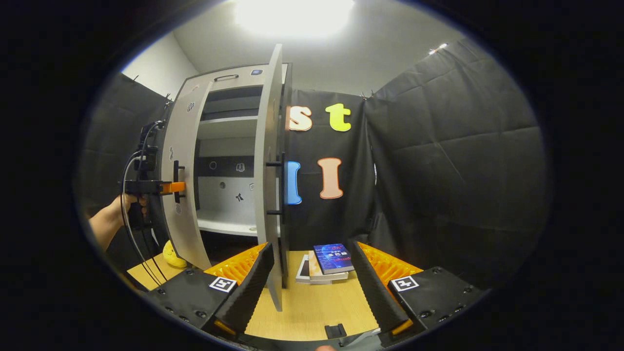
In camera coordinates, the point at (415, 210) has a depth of 652 mm.
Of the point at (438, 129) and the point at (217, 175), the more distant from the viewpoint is the point at (217, 175).
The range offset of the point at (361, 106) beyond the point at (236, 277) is 977 mm.
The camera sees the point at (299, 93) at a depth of 995 mm.
